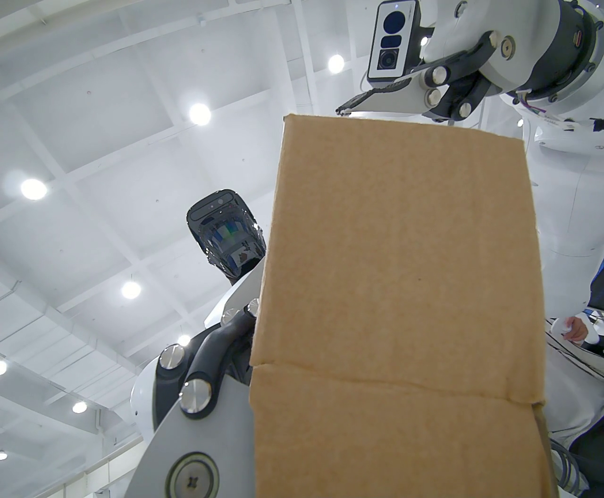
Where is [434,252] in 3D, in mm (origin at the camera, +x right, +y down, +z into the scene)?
(42, 3, 65)

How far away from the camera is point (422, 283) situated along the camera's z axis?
6.3 centimetres

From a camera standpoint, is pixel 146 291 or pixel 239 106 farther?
pixel 146 291

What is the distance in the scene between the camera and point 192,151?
9.129 feet

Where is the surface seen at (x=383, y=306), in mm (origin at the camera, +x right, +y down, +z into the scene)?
(25, 18, 62)

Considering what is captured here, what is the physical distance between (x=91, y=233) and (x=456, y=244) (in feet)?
12.333

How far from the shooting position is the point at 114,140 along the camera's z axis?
247.0cm

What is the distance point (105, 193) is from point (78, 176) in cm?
31.3

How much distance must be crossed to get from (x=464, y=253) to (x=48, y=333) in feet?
15.701

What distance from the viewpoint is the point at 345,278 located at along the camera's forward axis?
65 mm

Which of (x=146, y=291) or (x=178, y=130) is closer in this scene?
(x=178, y=130)

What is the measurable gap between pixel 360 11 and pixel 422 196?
3892 mm

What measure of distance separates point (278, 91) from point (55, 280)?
151.27 inches

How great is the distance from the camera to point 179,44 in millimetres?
2290

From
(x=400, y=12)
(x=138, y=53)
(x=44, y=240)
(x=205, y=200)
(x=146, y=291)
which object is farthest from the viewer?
(x=146, y=291)

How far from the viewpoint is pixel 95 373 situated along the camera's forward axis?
3.655 metres

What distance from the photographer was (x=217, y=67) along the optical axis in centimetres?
250.0

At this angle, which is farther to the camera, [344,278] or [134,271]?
[134,271]

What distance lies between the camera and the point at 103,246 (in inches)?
114.76

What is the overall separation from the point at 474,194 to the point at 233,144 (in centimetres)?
320.7

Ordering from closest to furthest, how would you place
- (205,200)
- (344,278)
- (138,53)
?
(344,278) < (205,200) < (138,53)

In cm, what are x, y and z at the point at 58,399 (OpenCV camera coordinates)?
(-431.3, 293.6, 381.3)

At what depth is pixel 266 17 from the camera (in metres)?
2.360
